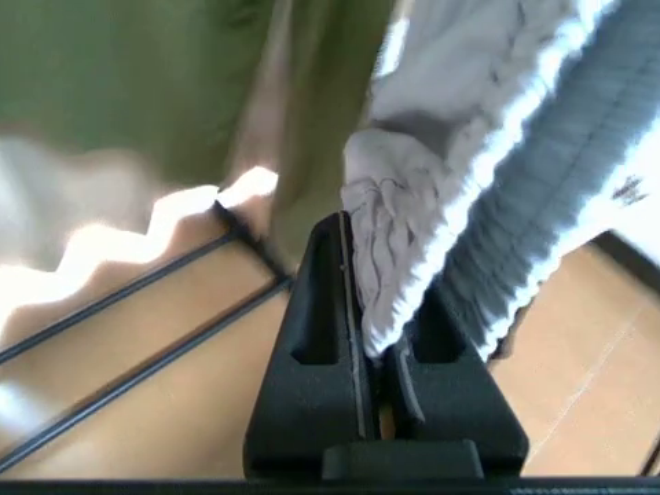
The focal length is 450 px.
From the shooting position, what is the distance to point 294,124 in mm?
445

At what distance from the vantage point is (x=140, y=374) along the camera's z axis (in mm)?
760

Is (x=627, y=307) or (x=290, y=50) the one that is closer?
(x=290, y=50)

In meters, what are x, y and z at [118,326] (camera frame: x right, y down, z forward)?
(-0.390, 0.145, 0.803)

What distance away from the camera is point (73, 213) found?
0.759 m

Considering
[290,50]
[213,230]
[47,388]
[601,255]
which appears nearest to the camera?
[290,50]

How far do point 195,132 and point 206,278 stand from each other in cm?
48.2

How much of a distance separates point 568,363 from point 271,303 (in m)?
0.674

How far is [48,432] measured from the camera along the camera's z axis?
2.228 ft

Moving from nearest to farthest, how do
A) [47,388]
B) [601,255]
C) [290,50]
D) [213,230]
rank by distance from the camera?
[290,50], [47,388], [213,230], [601,255]

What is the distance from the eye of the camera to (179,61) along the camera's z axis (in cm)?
40.7

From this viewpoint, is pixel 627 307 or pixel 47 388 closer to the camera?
pixel 47 388

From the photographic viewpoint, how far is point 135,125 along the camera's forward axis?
48.2cm

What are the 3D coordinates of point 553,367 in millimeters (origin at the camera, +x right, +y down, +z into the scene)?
(488, 263, 976)

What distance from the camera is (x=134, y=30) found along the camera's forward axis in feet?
1.293

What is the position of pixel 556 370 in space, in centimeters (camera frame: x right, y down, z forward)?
(49.2, 26.9, 97.3)

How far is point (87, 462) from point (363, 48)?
2.320ft

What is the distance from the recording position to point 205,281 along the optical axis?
0.898 m

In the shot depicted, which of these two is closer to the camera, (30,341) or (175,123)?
(175,123)

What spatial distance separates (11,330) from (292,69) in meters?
0.701

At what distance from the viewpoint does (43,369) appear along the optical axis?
733 mm

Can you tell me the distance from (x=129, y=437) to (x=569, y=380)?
0.885 meters

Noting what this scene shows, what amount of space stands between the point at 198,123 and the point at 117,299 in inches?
20.18
